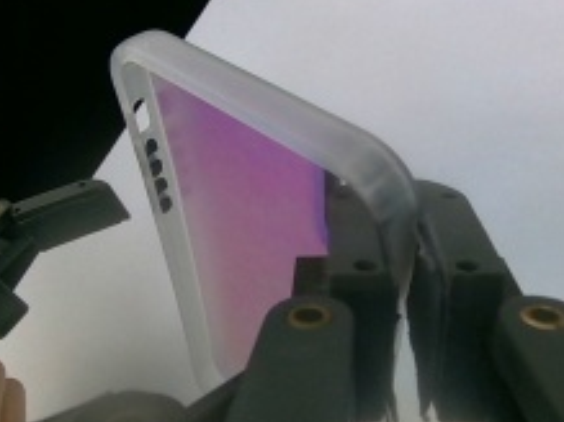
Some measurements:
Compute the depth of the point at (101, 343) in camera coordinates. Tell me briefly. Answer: The camera is 0.400m from the point at (101, 343).
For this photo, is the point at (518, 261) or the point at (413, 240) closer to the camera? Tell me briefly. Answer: The point at (413, 240) is nearer.
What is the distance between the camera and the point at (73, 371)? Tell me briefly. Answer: Approximately 0.406m.
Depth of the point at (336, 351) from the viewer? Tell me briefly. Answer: I'd say 0.062m.
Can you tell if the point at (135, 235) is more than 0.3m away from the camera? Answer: Yep
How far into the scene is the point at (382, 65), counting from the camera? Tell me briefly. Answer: 0.353m from the camera.
